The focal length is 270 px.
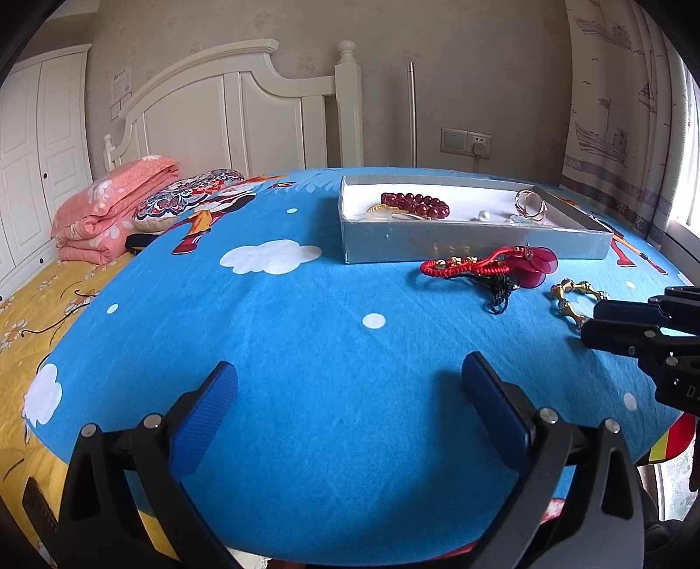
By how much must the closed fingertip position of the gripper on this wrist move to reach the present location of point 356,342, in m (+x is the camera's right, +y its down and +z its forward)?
(0.004, -0.007, 0.005)

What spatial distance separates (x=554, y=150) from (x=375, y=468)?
107.4 cm

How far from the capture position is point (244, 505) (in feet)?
0.222

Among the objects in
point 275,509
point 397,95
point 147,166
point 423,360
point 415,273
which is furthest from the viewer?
point 147,166

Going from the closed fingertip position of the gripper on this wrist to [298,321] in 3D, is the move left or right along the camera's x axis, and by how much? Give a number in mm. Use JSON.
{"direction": "left", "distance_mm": 29}

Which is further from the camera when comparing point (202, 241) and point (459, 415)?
point (202, 241)

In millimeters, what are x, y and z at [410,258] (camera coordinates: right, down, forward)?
(46, -22, 197)

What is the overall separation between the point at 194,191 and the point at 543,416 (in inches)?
30.37

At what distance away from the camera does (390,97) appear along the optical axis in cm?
72.7

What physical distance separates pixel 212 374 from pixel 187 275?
0.476ft

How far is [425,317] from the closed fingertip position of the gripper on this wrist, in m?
0.050

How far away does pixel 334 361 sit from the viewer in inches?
4.95

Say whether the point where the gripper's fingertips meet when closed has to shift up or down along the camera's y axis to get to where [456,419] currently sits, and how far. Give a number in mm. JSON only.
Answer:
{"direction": "down", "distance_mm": 19}

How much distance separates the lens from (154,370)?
11.7 cm

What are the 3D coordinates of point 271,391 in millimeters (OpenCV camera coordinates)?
(-35, 47, 112)

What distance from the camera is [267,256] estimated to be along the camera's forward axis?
218 mm

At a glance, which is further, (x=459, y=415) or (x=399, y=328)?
(x=399, y=328)

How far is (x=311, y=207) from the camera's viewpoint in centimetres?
32.2

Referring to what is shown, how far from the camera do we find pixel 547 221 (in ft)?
0.902

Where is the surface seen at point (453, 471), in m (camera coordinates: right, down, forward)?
(0.038, 0.067, 0.077)

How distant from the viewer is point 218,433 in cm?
9.2

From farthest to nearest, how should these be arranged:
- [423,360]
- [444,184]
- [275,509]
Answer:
[444,184], [423,360], [275,509]

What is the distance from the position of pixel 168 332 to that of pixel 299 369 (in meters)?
0.095

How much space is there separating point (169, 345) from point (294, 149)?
2.934 feet

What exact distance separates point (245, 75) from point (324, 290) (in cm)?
102.1

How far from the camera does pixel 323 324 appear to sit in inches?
5.83

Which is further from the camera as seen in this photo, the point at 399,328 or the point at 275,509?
the point at 399,328
